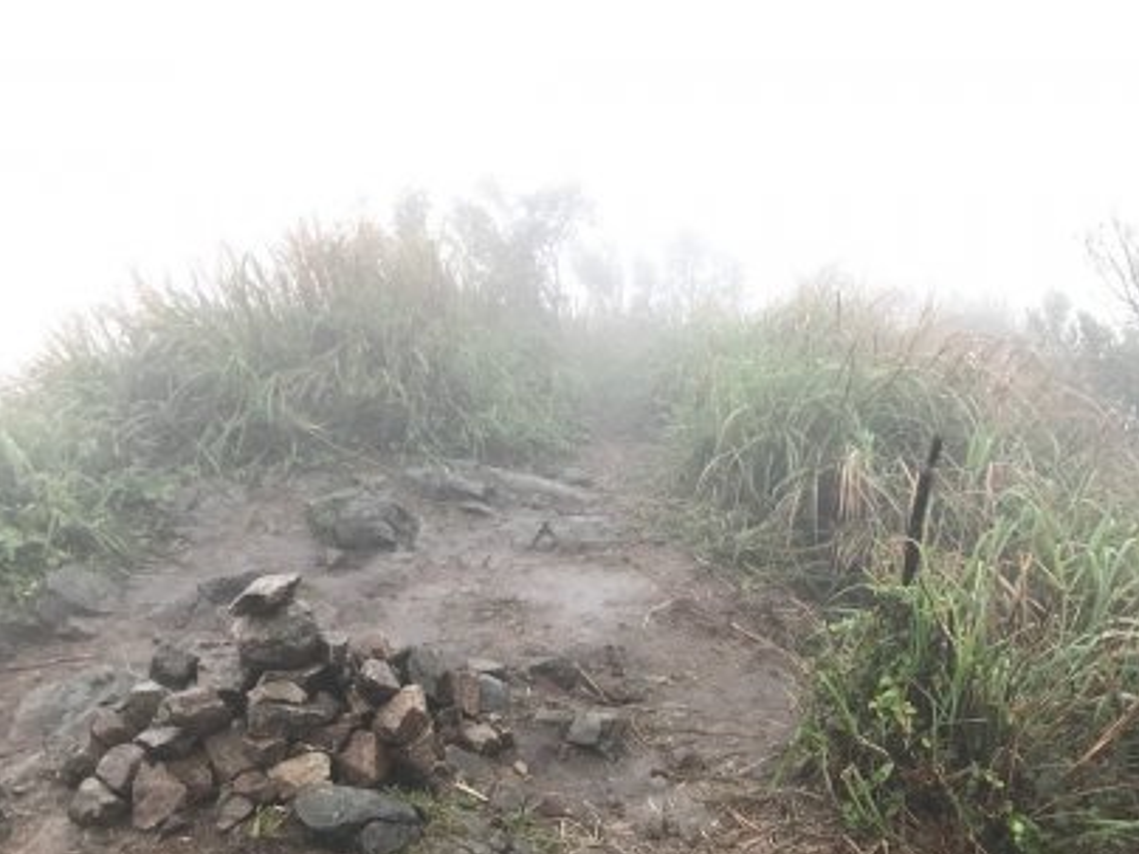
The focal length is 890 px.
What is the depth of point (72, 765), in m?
2.35
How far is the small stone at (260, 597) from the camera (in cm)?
249.4
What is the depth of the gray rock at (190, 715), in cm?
228.6
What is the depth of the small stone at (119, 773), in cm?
225.0
